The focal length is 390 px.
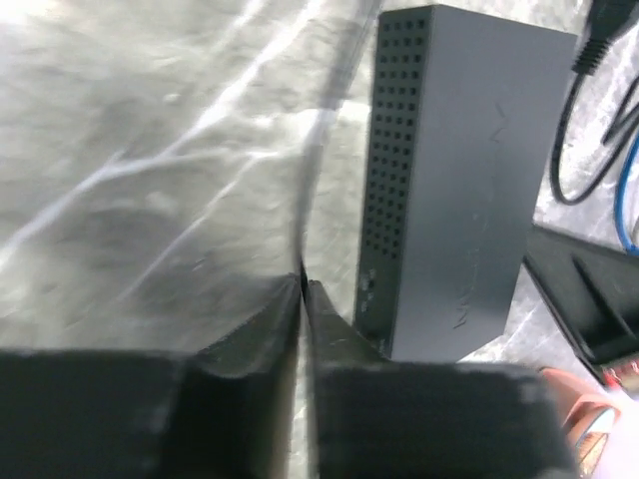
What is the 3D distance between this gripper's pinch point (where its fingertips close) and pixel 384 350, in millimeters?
49

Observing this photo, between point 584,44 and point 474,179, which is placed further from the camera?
point 584,44

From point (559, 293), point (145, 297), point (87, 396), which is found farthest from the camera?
point (559, 293)

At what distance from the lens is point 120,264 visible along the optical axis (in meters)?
0.111

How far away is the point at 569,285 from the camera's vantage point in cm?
21.5

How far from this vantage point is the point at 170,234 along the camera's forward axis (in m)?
0.117

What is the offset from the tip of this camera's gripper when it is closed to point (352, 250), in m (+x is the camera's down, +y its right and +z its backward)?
(-0.014, 0.021, -0.017)

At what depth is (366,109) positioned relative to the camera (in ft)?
0.478

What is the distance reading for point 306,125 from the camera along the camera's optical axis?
0.133m

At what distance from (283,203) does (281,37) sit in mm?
52

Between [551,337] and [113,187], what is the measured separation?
0.403 meters

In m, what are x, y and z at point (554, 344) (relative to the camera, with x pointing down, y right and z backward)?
(0.103, 0.236, -0.387)

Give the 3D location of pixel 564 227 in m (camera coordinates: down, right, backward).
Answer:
(-0.012, 0.191, -0.300)

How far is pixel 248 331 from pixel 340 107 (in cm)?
8.7

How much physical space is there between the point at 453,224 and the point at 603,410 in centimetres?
45.6

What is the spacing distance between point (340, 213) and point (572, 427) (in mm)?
464

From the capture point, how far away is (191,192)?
0.117m

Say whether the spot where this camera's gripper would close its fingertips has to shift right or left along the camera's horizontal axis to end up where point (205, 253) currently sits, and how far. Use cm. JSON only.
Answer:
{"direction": "left", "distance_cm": 3.1}

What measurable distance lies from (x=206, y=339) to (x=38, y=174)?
0.073 metres

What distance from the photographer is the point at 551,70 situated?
166mm

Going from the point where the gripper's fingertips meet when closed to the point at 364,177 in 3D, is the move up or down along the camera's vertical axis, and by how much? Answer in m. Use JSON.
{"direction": "up", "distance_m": 0.044}

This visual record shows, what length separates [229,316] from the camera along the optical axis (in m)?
0.140

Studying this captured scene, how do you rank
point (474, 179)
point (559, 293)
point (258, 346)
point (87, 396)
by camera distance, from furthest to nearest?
point (559, 293) → point (474, 179) → point (258, 346) → point (87, 396)

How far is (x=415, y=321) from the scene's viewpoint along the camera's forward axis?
0.168 m

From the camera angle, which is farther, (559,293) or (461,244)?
(559,293)

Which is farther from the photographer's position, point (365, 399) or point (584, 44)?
point (584, 44)

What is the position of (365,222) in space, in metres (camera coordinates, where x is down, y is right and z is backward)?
(-0.008, 0.020, -0.160)
